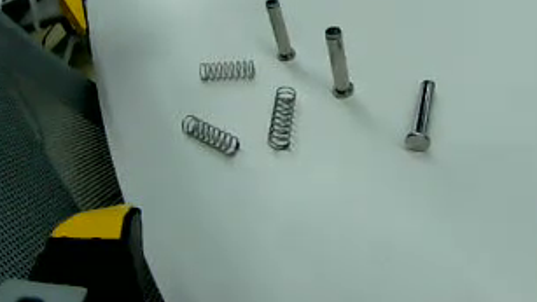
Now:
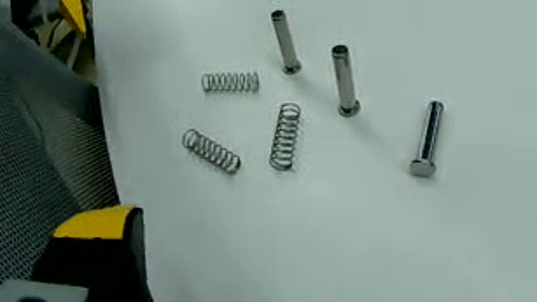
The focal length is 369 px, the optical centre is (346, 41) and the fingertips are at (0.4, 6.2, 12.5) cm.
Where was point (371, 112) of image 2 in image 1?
[365, 94]
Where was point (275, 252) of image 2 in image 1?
[275, 229]
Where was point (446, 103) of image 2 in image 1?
[437, 81]
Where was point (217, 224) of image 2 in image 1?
[217, 205]
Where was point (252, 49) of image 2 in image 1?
[247, 39]
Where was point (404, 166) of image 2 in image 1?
[399, 142]
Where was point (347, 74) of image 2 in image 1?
[340, 56]
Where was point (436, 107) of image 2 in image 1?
[428, 85]
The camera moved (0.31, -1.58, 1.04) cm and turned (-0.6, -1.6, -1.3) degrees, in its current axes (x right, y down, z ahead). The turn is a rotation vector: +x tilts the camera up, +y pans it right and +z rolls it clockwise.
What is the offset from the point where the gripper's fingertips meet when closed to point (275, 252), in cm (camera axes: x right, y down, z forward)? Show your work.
In image 1: (275, 229)
Lens distortion: too large to triangulate
Estimated depth ≈ 19.5 cm
Right of the camera ≈ -4.3 cm
Down from the camera ≈ 12.8 cm
From the fingertips = (right, down, depth) - fingertips = (-4.3, 12.8, 19.5) - (0.4, 6.2, 12.5) = (-4.7, 6.6, 7.0) cm
Between the fingers? no
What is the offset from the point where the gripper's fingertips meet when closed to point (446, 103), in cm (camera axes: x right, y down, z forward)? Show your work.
In image 1: (437, 81)
Lens distortion: small
Corrected for the turn = (437, 81) rotated by (0.6, 1.6, 1.3) degrees = (447, 80)
Shift in y = 80 - 103 = -23 px
Pixels from centre = 80 - 41 = 39 px
Depth = (focal length * move down - pixels from centre * move ahead) / shift = (369 * (-1.58) - 39 * 1.04) / (-23) = (-583.02 - 40.56) / (-23) = -623.58 / (-23) = 27.1 cm
Right of the camera ≈ 7.6 cm
Down from the camera ≈ 4.7 cm
From the fingertips = (right, down, depth) - fingertips = (7.6, 4.7, 27.1) - (0.4, 6.2, 12.5) = (7.2, -1.5, 14.6) cm
Between the fingers? no
